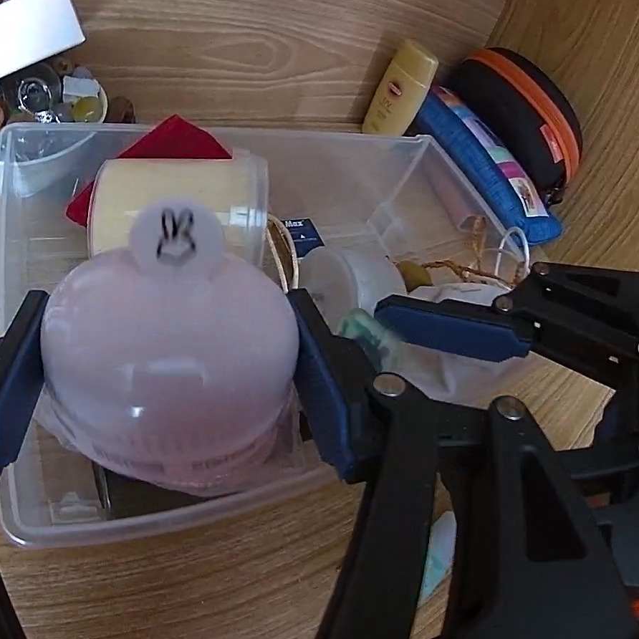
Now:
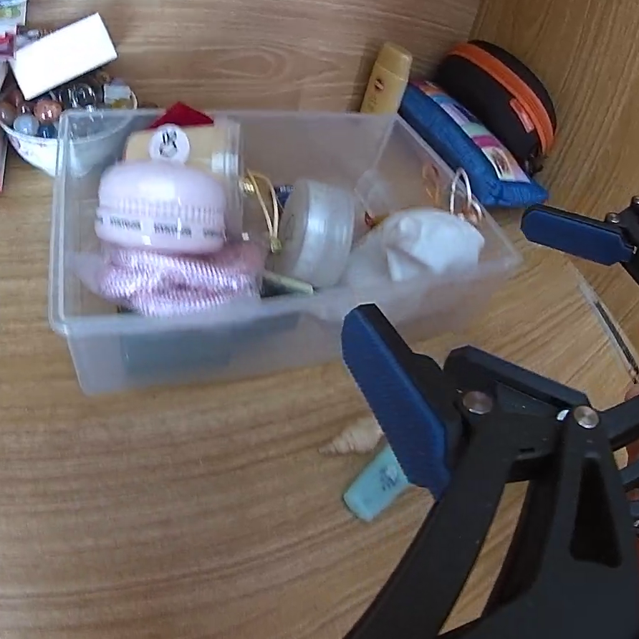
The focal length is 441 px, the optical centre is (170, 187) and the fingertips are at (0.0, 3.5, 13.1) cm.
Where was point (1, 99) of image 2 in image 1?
out of view
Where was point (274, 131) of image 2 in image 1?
[290, 154]
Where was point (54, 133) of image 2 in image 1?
out of view
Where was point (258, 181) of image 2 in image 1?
[273, 229]
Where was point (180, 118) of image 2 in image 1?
[174, 143]
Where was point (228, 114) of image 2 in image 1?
[236, 133]
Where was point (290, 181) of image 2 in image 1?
[298, 212]
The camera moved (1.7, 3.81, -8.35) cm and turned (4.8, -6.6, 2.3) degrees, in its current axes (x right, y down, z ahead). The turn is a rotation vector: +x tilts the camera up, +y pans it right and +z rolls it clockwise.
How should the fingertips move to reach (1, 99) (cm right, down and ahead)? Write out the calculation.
In image 1: out of view, so can't triangulate
Depth ≈ 29.7 cm
Right of the camera ≈ -12.2 cm
Down from the camera ≈ -6.3 cm
Offset = (right, down, depth) - fingertips = (-12.2, -6.3, 29.7) - (0.0, 3.5, 13.1) = (-12.2, -9.8, 16.6) cm
Between the fingers? no
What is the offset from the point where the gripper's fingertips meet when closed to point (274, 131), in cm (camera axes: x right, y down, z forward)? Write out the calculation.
In image 1: (290, 154)
Lens distortion: small
Corrected for the turn = (290, 154) rotated by (-4.8, 6.6, -2.3) degrees = (345, 184)
Parallax in x = 345 - 274 = 71 px
Pixels from centre = 345 - 170 = 175 px
Depth = (focal length × move right - pixels from centre × move ahead) / parallax = (441 × 1.7 - 175 × (-8.35)) / 71 = (749.7 - (-1461.25)) / 71 = 2210.95 / 71 = 31.1 cm
Right of the camera ≈ 7.5 cm
Down from the camera ≈ -4.0 cm
Offset = (right, down, depth) - fingertips = (7.5, -4.0, 31.1) - (0.0, 3.5, 13.1) = (7.5, -7.5, 18.0) cm
Between the fingers? no
